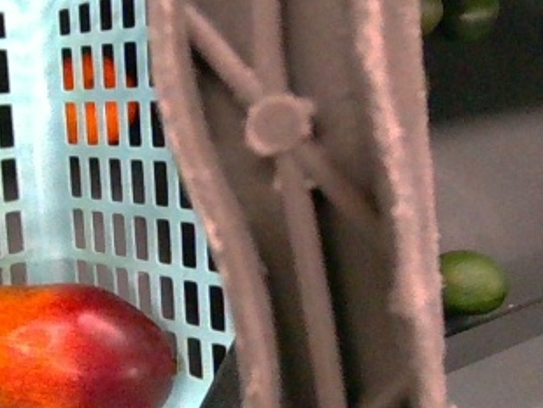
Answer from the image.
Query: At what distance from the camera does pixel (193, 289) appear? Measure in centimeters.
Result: 30.9 cm
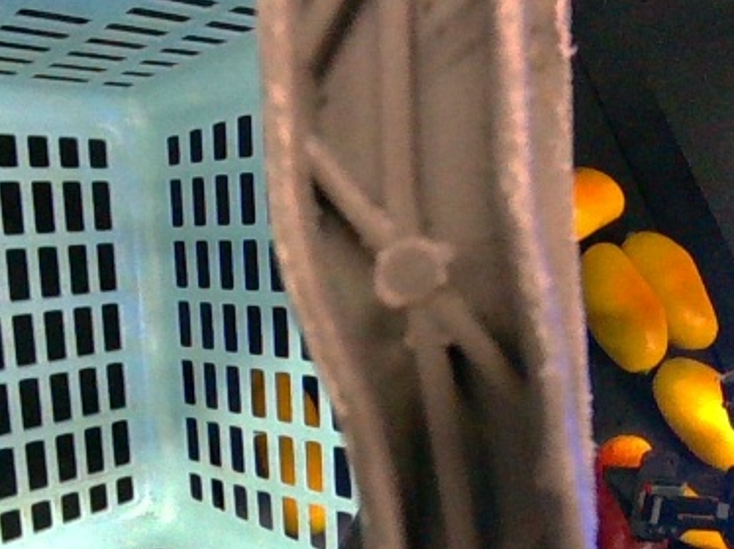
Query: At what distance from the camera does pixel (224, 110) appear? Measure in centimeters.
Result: 31.0 cm
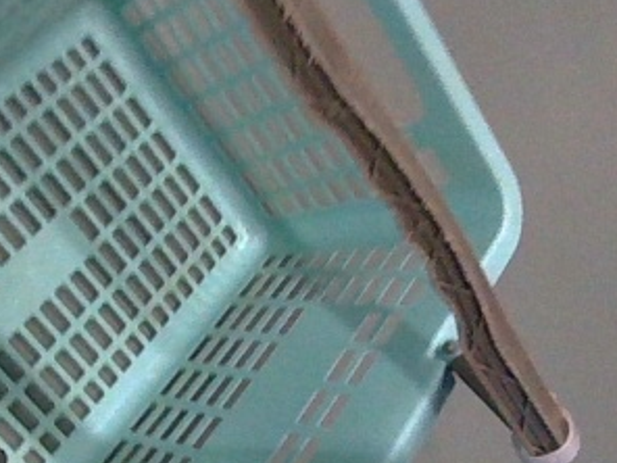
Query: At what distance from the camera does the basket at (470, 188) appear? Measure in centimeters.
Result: 49.8 cm
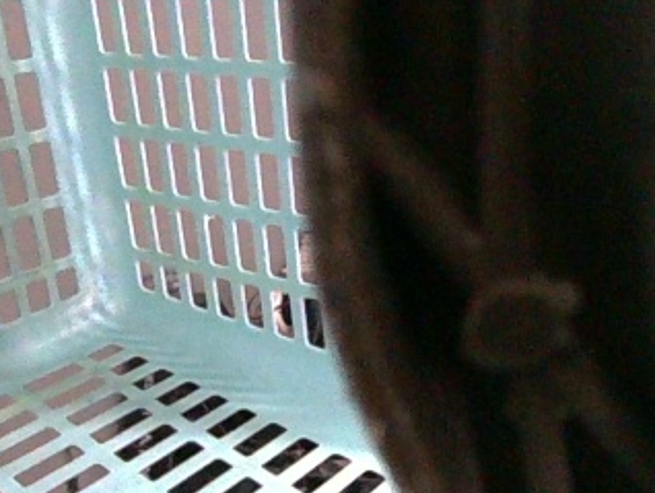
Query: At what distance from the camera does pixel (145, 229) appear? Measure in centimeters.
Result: 33.5 cm
